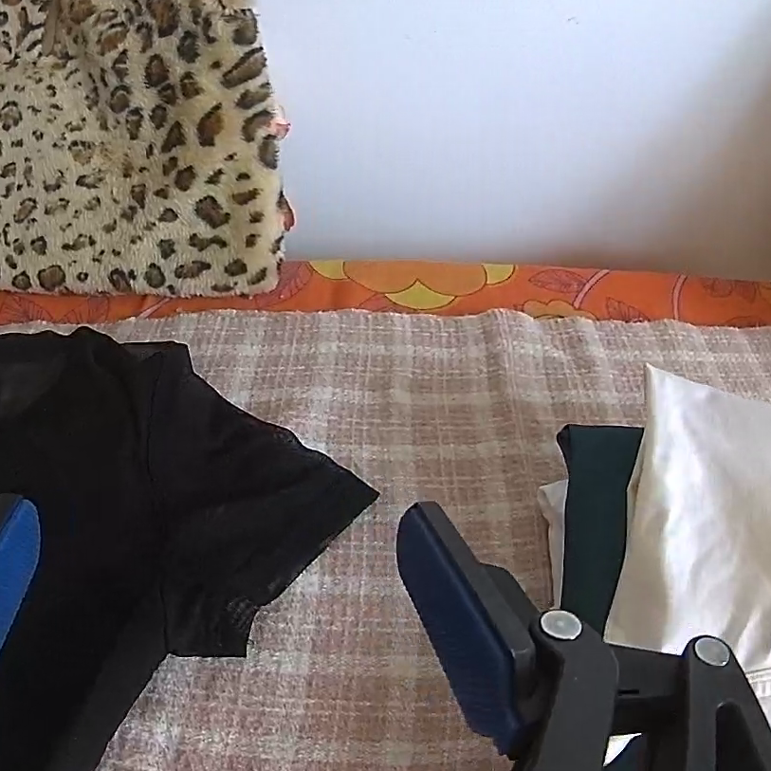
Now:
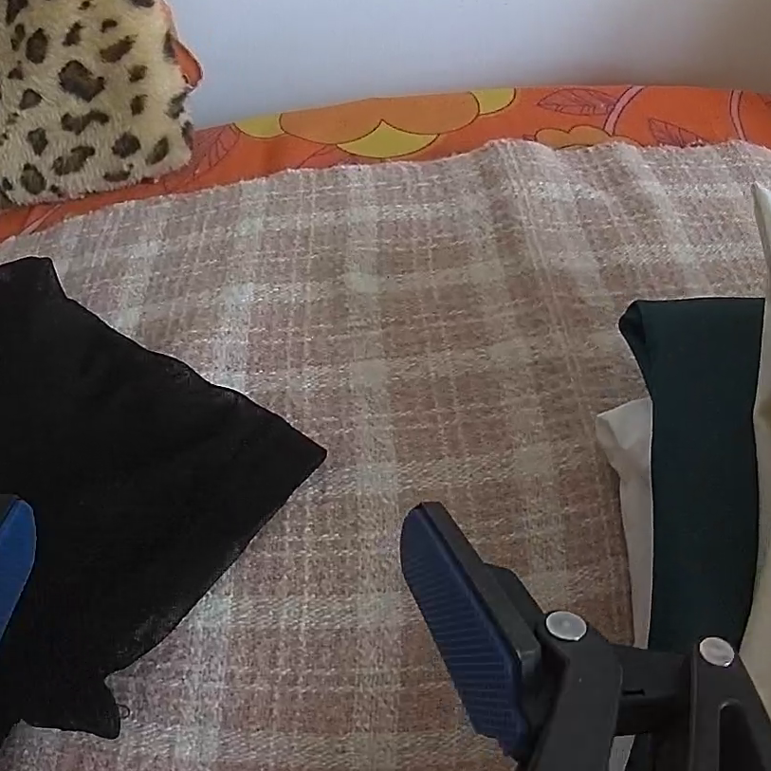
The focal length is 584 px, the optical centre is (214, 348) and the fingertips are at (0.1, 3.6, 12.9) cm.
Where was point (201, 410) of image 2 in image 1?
[297, 463]
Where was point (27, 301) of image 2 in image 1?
[175, 377]
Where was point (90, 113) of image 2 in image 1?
[213, 238]
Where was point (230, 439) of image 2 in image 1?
[317, 483]
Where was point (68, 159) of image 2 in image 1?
[188, 268]
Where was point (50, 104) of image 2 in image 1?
[183, 223]
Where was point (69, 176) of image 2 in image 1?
[185, 281]
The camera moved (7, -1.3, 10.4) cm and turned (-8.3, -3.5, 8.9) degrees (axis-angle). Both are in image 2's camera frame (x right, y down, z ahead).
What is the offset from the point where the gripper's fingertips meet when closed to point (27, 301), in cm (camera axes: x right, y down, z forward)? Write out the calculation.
Match in image 1: (175, 377)
Lens distortion: small
With the camera's turn undone = (175, 377) rotated by (8.3, 3.5, -8.9) degrees = (209, 295)
Shift in x = 209 − 27 = 182 px
Pixels from centre = 209 − 214 = -5 px
Depth = (focal length × move right − pixels from centre × move ahead) / shift = (584 × 7 − (-5) × 10.4) / 182 = (4088 − (-52)) / 182 = 4140 / 182 = 22.7 cm
Right of the camera ≈ -7.5 cm
Down from the camera ≈ -1.9 cm
Offset = (right, down, depth) − fingertips = (-7.5, -1.9, 22.7) − (0.1, 3.6, 12.9) = (-7.6, -5.5, 9.8) cm
Is that point where the fingertips would close? no
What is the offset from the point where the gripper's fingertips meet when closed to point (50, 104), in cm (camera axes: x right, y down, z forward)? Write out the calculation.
Match in image 1: (183, 223)
Lens distortion: too large to triangulate
Depth by eye ≈ 27.8 cm
Right of the camera ≈ -8.5 cm
Down from the camera ≈ -12.8 cm
Offset = (right, down, depth) − fingertips = (-8.5, -12.8, 27.8) − (0.1, 3.6, 12.9) = (-8.6, -16.4, 14.9) cm
Is that point where the fingertips would close? no
